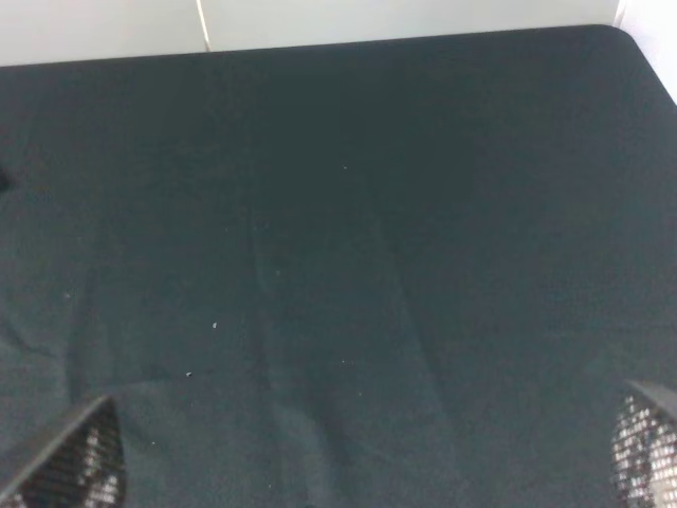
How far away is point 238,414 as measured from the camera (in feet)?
1.299

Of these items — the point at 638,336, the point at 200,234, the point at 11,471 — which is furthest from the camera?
the point at 200,234

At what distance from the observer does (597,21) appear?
2.183ft

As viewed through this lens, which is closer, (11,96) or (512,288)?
(512,288)

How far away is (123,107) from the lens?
59.4 cm

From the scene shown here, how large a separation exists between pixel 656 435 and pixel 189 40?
0.618 meters

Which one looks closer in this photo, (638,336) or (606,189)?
(638,336)

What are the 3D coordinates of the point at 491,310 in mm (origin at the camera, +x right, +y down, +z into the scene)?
(103, 38, 440)

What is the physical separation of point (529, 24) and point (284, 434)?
0.493 m

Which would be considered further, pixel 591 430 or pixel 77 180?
pixel 77 180

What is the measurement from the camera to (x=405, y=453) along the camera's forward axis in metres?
0.378

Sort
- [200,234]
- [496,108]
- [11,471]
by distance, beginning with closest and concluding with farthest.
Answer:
[11,471] < [200,234] < [496,108]

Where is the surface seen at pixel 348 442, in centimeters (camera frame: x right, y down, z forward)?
(0.5, 11.1, 38.3)

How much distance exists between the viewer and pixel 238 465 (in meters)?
0.376

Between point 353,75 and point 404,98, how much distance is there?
0.059 m

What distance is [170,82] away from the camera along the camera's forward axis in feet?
2.026

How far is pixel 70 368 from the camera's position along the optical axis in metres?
0.420

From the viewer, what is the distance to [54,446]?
10.4 cm

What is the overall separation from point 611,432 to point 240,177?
12.99 inches

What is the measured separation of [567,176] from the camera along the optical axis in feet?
1.716

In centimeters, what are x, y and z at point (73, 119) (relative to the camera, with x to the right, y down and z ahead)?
(-24.0, -12.2, 58.5)

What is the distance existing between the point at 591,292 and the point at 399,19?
0.344m
